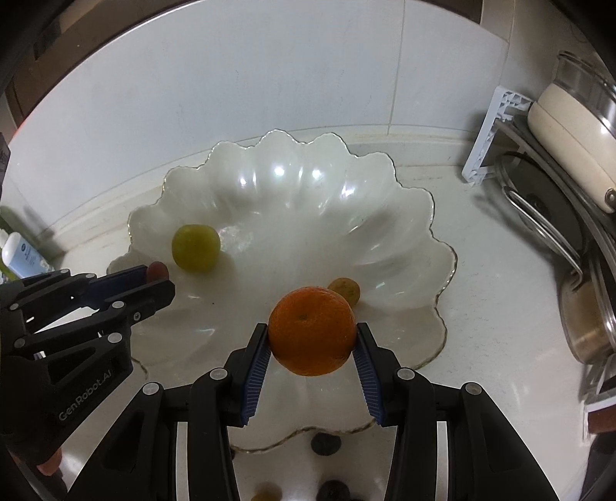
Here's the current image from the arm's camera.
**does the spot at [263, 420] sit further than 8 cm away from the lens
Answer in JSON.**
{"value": true}

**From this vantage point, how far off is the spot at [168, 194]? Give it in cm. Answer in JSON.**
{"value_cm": 21}

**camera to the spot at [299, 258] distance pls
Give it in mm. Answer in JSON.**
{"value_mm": 228}

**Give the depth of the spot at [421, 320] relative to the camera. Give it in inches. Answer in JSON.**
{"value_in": 6}

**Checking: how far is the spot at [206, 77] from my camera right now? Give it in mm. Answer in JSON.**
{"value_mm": 167}

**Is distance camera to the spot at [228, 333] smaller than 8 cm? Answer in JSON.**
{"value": false}

